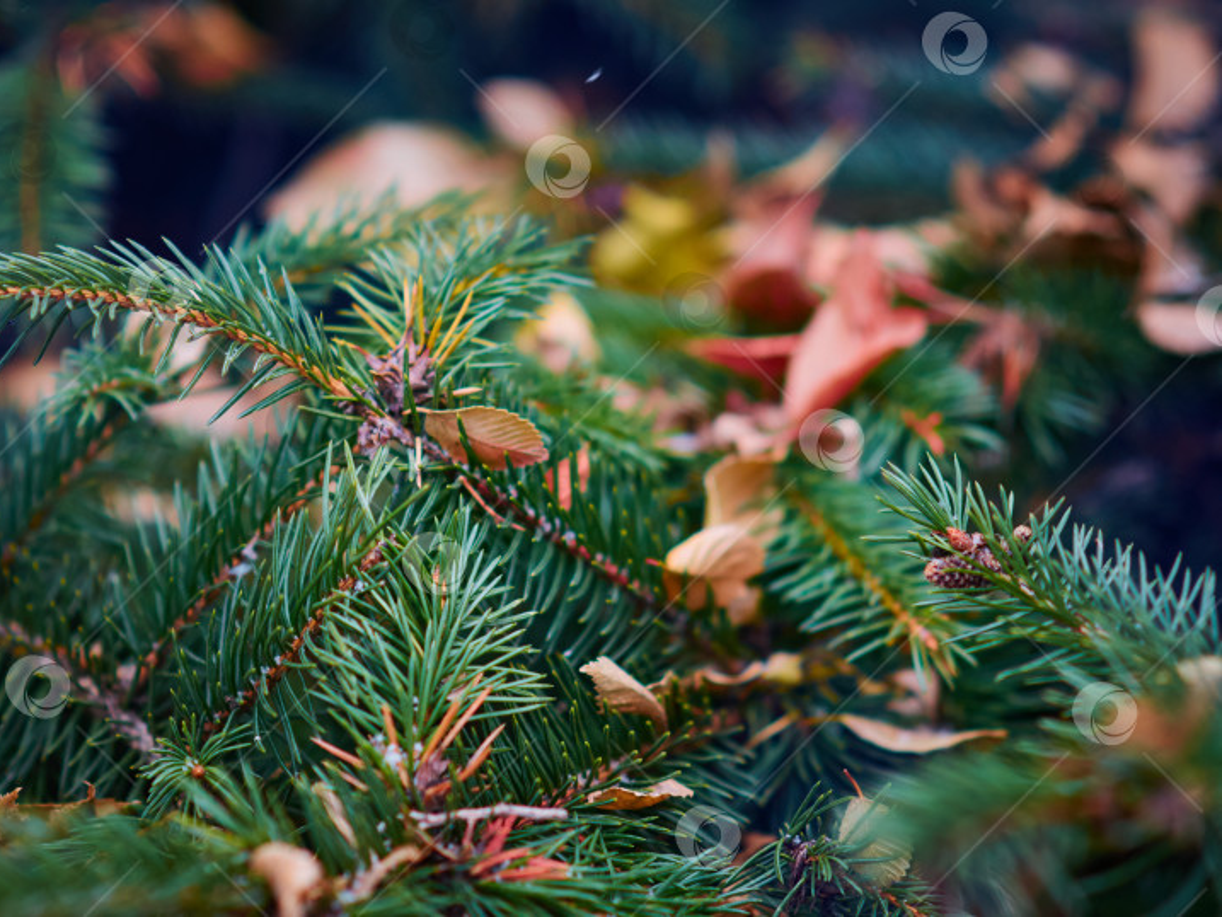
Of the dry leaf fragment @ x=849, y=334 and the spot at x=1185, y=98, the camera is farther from the spot at x=1185, y=98.
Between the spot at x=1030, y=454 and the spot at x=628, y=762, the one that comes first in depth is the spot at x=628, y=762.
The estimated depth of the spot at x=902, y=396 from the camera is 27.1cm.
